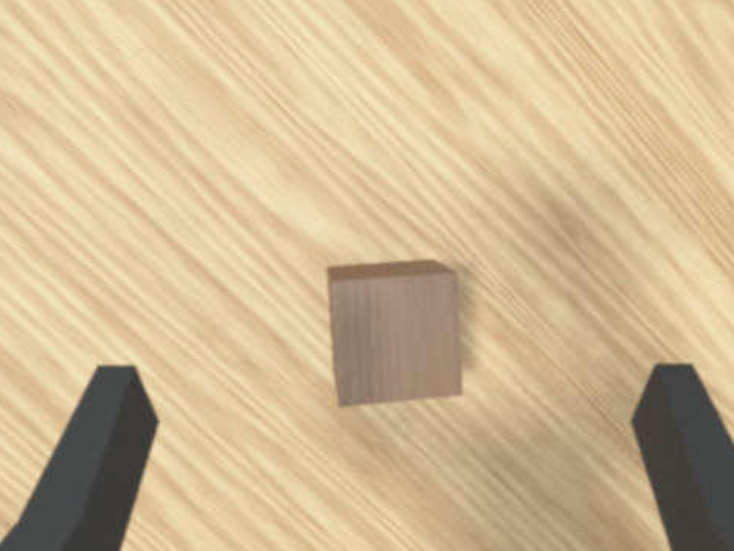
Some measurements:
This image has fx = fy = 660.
Of the two, the spot at [199, 69] and the spot at [564, 533], the farther is the spot at [564, 533].
Measured point to point, the spot at [588, 480] and the block located at [394, 331] are 0.122 m apart.
From the look of it, the block located at [394, 331] is 0.217 m from the camera.
From the look of it, the spot at [374, 531] is 0.269 m from the camera.
Seen from the camera, the spot at [588, 480] lies at a depth of 0.276 m.
In this image, the depth of the spot at [713, 183] is roughly 0.264 m.
The Euclidean distance from the spot at [713, 183] to the spot at [564, 533] measures 0.156 m.
